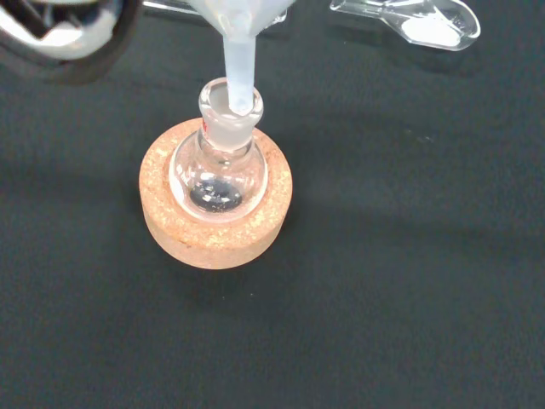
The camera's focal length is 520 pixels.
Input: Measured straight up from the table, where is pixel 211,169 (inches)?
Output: 2.0 inches.
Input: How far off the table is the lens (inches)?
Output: 10.4 inches.
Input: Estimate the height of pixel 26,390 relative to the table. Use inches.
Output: 0.0 inches.
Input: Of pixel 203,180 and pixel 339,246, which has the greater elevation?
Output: Pixel 203,180.
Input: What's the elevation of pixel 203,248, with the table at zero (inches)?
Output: 1.1 inches.
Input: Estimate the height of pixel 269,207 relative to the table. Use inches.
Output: 1.2 inches.
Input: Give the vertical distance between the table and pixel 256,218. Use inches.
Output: 1.2 inches.
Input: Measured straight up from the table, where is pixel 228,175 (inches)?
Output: 1.9 inches.
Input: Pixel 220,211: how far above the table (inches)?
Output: 1.3 inches.
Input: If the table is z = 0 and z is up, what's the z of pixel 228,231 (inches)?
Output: 1.2 inches.
